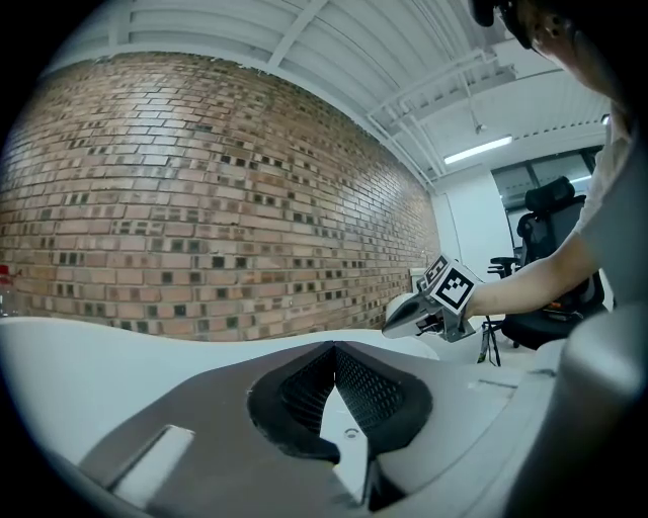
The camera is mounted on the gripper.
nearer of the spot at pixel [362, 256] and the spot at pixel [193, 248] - the spot at pixel [193, 248]
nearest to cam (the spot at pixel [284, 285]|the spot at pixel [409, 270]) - the spot at pixel [284, 285]
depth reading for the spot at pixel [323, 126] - 1004 mm
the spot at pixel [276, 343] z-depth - 570 mm
